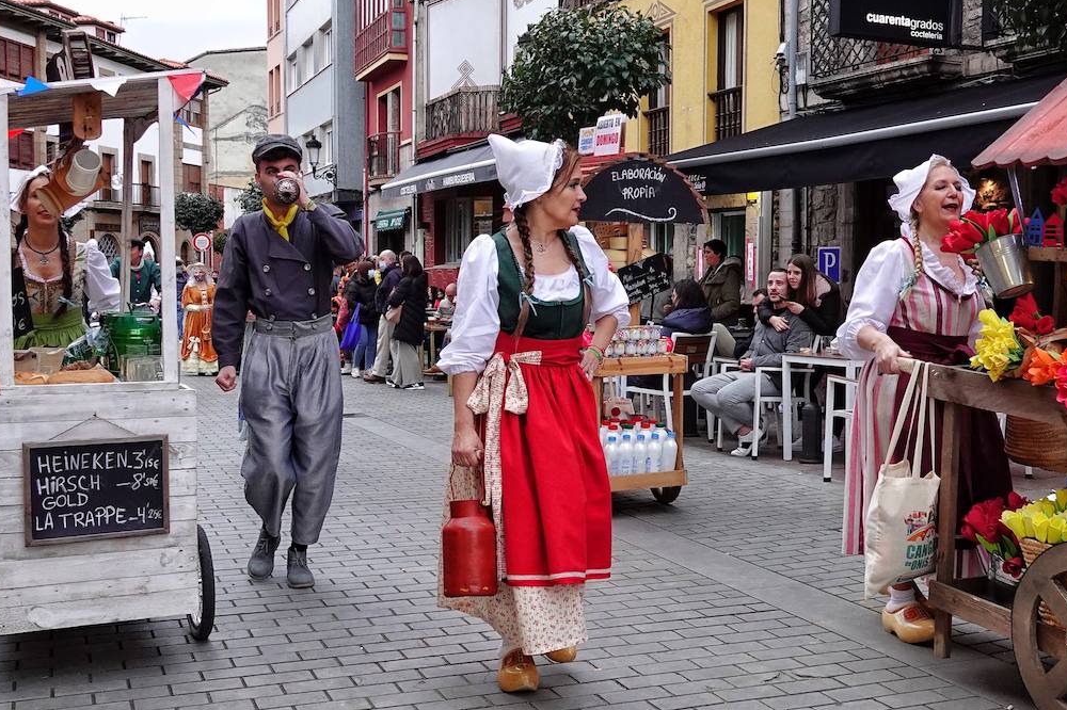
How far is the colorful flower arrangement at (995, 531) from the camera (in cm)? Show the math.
Opposite edges: (1011, 492), (1011, 579)
True size ≈ 31.5 cm
Size in pixels = 579 - 492 = 87 px
Focal length ≈ 1290 px
Distance from the camera = focal length · true size / size in pixels = 1290 · 31.5 / 87 = 467.1 cm
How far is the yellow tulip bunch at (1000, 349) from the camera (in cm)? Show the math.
Opposite edges: (1006, 319), (992, 380)
True size ≈ 20.9 cm
Size in pixels = √((1006 - 992)² + (380 - 319)²) = 63 px
Distance from the camera = focal length · true size / size in pixels = 1290 · 20.9 / 63 = 428.0 cm
